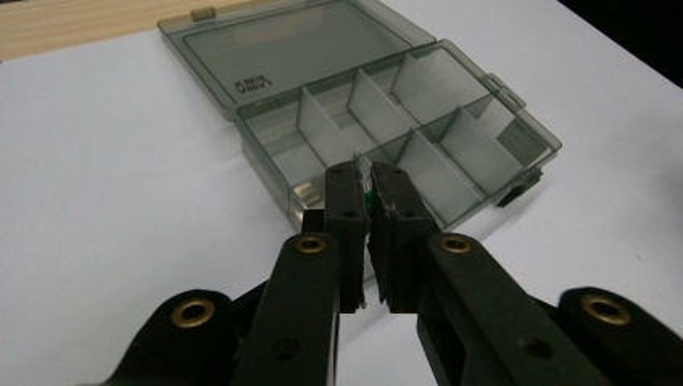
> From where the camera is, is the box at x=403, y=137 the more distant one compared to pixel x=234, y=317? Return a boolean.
true
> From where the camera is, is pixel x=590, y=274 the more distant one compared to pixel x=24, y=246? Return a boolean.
true
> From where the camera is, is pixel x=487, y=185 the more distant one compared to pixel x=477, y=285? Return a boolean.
true
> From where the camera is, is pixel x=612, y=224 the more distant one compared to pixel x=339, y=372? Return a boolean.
true
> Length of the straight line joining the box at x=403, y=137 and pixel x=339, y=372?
5.7 inches
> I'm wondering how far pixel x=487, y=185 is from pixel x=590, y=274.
3.8 inches
